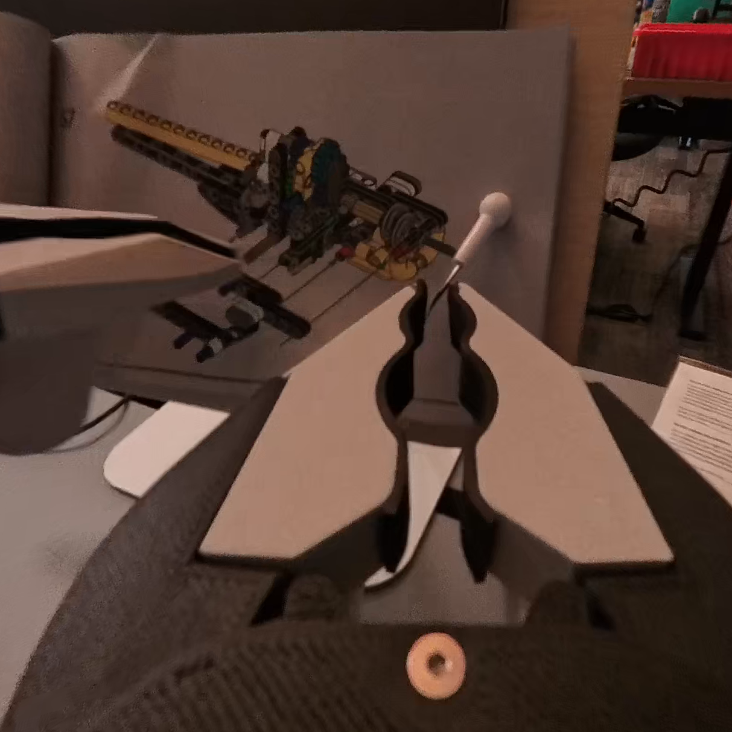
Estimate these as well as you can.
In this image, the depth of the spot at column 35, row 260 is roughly 12.4 centimetres.
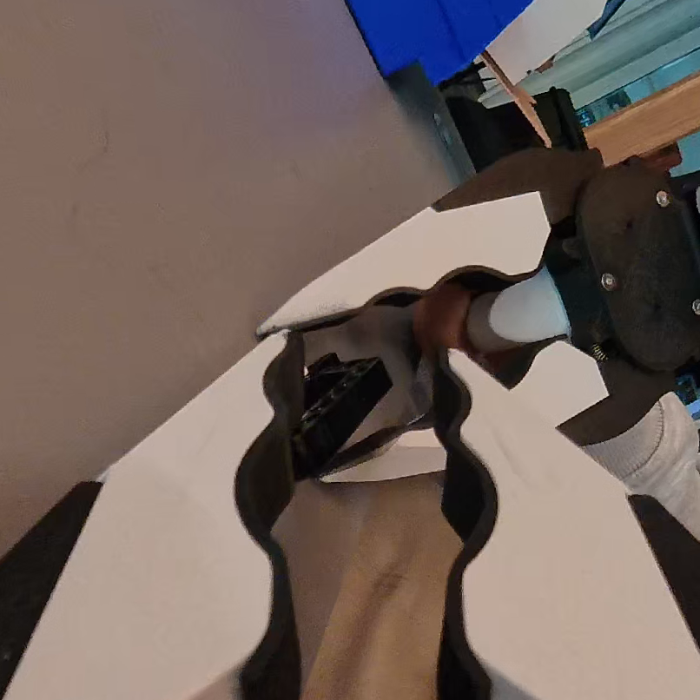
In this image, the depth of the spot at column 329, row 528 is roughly 19.6 centimetres.
